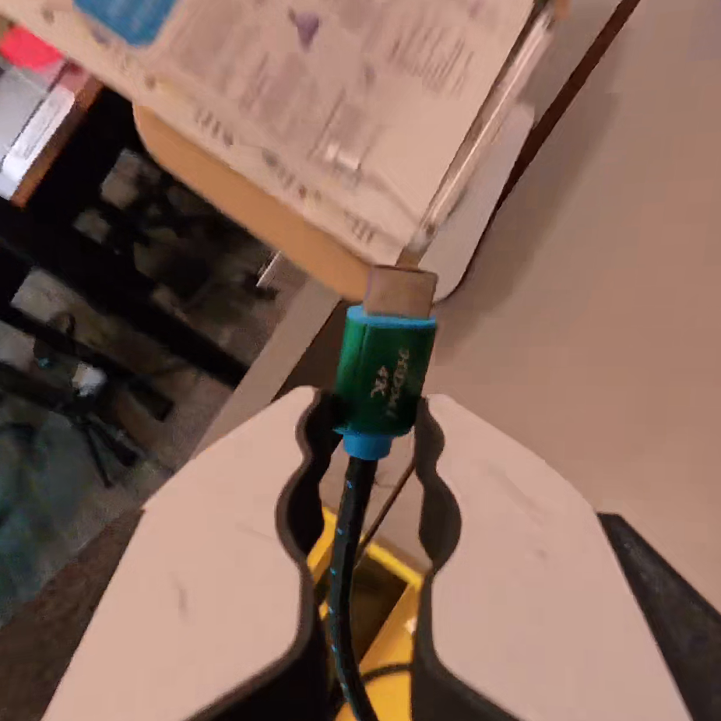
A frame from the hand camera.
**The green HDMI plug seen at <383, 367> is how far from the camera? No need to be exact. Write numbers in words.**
Thirteen centimetres.

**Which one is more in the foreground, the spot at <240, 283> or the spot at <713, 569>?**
The spot at <713, 569>.

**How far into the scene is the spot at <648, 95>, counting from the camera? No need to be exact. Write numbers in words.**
Fifty-nine centimetres.

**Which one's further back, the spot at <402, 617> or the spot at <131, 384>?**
The spot at <131, 384>.

